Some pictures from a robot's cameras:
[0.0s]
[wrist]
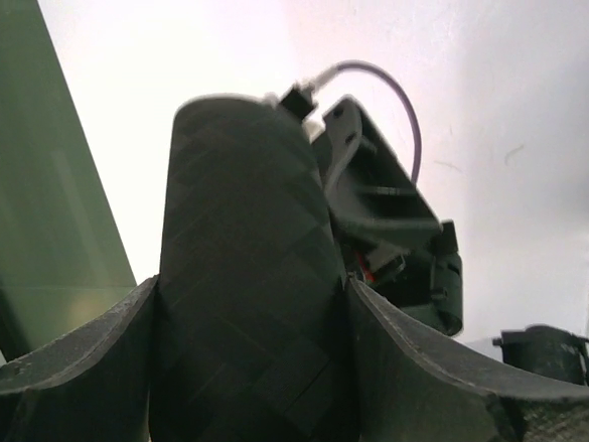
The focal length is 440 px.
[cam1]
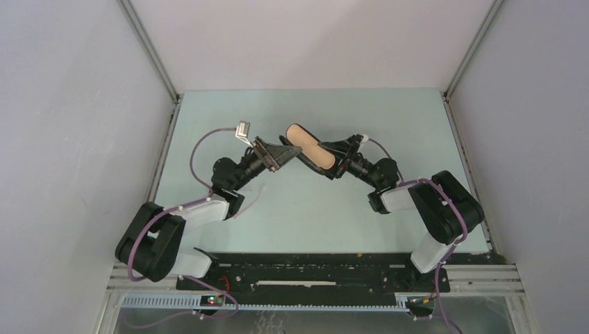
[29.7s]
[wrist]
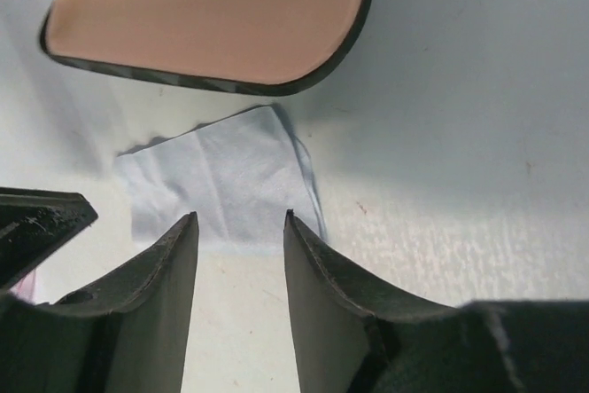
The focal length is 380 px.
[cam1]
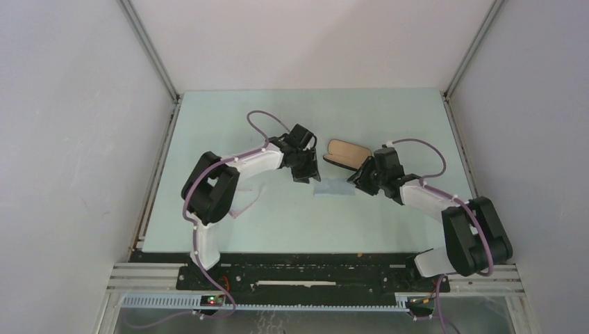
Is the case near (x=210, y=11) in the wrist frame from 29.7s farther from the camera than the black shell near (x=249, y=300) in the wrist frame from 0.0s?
yes
